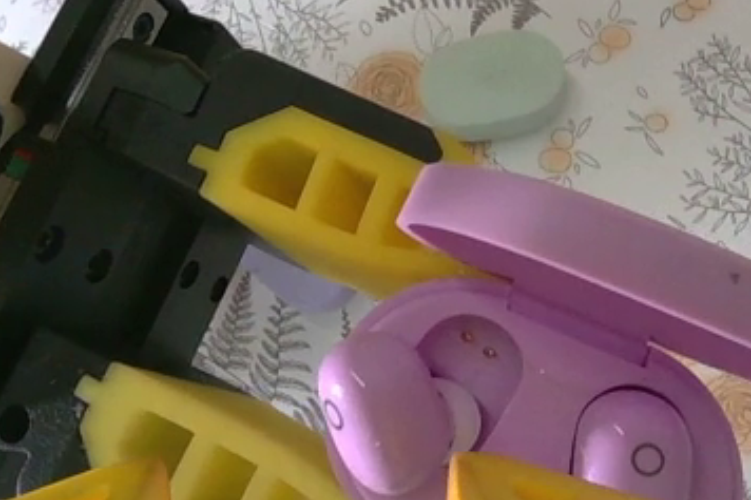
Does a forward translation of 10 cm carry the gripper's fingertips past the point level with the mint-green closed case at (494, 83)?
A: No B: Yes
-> A
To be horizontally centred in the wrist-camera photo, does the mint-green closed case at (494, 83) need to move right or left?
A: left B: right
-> A
